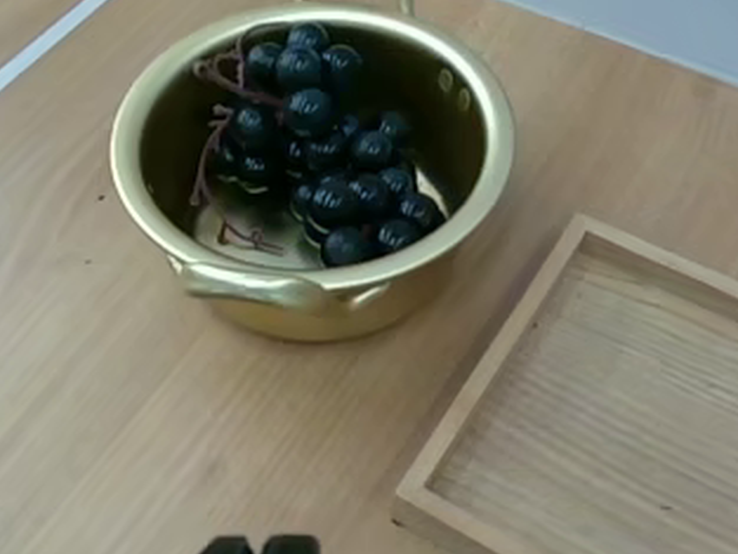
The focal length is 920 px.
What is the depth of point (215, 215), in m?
0.440
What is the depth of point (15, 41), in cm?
52.0
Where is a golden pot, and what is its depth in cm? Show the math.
Position in the image: (430, 76)
Edges: (219, 21), (426, 300)
Span in pixels = √((426 - 219)² + (300 - 21)²) = 347 px
True span ≈ 16.0 cm
Distance from the camera = focal length × true span / span in pixels = 920 × 16.0 / 347 = 42.4 cm
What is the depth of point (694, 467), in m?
0.357
